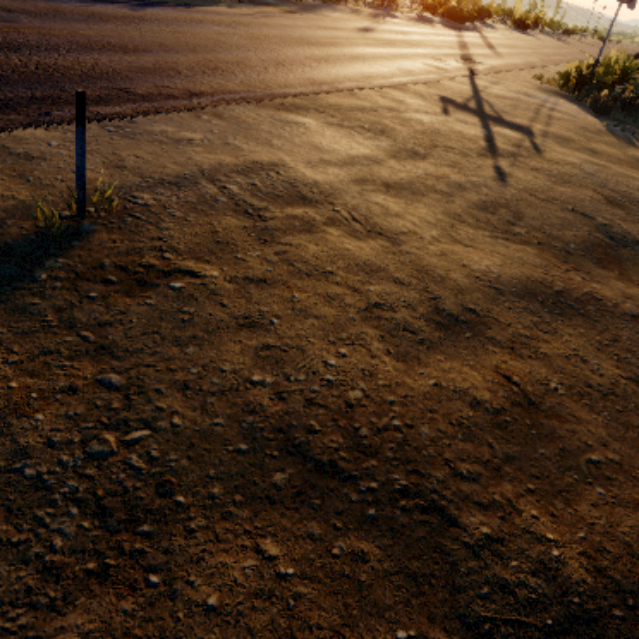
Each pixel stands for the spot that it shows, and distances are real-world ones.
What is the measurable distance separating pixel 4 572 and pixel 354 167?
6730mm

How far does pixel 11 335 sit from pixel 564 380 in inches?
170

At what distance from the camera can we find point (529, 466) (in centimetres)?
378

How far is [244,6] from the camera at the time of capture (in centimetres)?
2197

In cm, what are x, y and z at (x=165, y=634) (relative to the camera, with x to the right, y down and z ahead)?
(-65, 135, 251)

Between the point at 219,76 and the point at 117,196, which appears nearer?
the point at 117,196

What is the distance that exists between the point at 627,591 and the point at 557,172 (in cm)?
908

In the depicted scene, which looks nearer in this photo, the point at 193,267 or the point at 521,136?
the point at 193,267

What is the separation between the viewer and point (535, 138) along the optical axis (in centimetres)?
1283

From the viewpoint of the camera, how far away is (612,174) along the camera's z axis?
11420 millimetres

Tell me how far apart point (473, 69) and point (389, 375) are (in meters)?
19.9

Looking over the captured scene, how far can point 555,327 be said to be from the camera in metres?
5.55

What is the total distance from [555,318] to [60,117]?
20.7 feet

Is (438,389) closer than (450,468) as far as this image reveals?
No

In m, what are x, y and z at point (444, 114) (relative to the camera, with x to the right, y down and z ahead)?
(2.97, -4.86, 12.56)

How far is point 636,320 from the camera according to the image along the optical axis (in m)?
6.13

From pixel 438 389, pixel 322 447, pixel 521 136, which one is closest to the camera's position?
pixel 322 447

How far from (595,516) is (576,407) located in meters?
1.13

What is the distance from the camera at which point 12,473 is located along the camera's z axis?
2.98 m

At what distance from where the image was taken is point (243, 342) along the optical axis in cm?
420

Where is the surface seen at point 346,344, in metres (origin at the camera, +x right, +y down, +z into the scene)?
(0.23, 0.19, 4.42)

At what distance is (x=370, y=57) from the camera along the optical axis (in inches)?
668

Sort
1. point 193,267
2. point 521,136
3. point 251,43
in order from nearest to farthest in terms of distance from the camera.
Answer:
point 193,267 → point 521,136 → point 251,43
